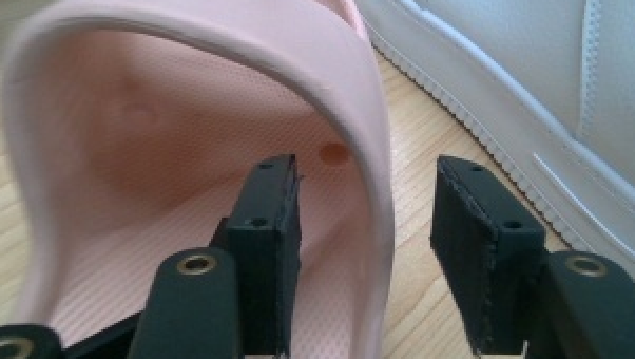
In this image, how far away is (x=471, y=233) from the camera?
0.086 m

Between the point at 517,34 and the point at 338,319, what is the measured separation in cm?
12.0

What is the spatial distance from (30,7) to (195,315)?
191 mm

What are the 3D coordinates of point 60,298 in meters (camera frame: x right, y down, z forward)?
(-0.064, 0.030, 0.115)

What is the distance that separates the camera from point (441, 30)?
0.619ft

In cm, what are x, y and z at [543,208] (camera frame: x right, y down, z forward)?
(9.2, 1.2, 18.1)

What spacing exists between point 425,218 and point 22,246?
0.135 meters

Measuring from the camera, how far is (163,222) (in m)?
0.141

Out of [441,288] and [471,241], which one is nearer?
[471,241]

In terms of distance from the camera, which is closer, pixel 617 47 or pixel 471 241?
pixel 471 241

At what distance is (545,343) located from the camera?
0.071 metres

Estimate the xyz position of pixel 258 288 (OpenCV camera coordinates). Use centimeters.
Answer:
(-1.0, 1.9, 7.9)

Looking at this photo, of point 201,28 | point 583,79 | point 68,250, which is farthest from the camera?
point 583,79

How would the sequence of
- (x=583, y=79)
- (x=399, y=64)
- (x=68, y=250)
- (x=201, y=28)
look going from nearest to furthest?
(x=201, y=28) → (x=68, y=250) → (x=583, y=79) → (x=399, y=64)

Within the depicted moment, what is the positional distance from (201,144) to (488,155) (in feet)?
0.402

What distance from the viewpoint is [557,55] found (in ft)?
0.508

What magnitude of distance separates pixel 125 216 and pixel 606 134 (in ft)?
0.507

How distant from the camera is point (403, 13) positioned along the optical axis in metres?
0.201

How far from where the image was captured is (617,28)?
138 millimetres

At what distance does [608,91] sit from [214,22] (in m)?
0.128

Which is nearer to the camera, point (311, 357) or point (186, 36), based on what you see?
point (186, 36)

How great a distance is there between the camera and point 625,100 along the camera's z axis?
0.459 ft

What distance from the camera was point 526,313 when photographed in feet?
0.258
